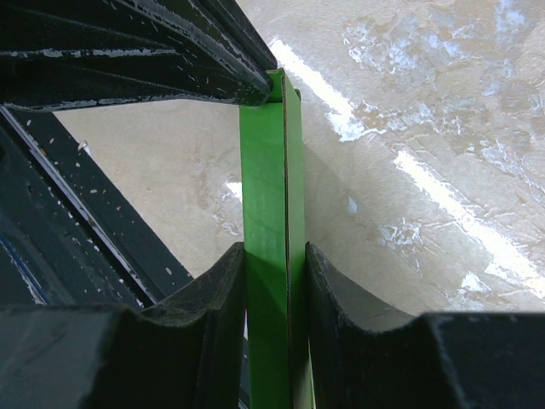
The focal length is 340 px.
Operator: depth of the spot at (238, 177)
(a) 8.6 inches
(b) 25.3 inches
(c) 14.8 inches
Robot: (a) 8.6 inches
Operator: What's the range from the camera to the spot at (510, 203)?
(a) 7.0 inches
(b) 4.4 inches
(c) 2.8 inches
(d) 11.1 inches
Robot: (a) 7.0 inches
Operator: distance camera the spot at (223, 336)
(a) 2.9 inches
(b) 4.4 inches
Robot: (a) 2.9 inches
